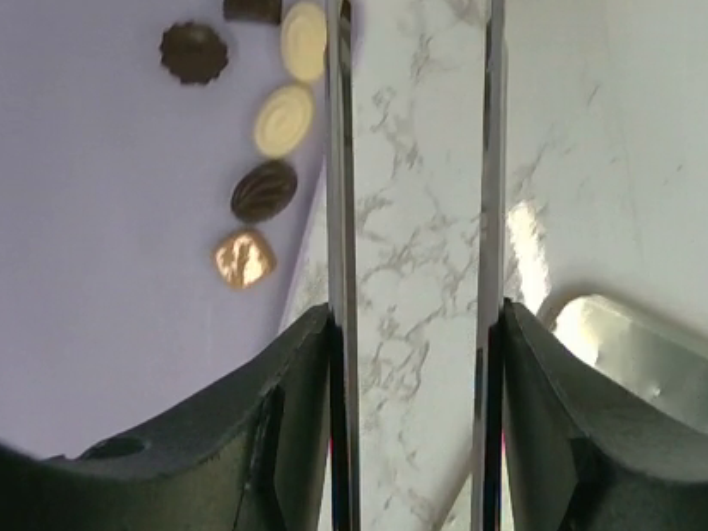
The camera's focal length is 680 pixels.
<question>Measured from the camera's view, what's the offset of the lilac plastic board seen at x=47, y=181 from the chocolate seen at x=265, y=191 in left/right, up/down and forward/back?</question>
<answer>left by 106mm / up by 5mm / forward by 1mm</answer>
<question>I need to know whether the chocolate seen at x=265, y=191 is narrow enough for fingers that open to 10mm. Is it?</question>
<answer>no</answer>
